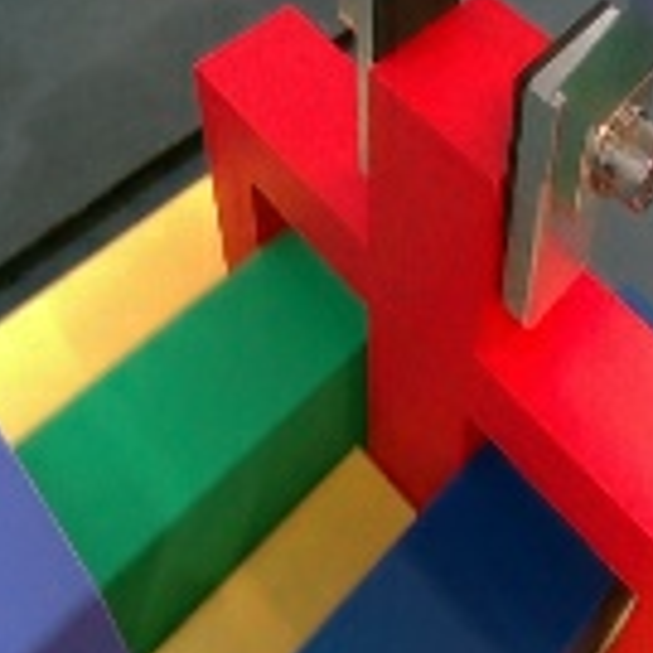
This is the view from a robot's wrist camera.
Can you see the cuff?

no

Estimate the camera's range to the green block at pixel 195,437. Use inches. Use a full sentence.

From the look of it, the green block at pixel 195,437 is 6.9 inches from the camera.

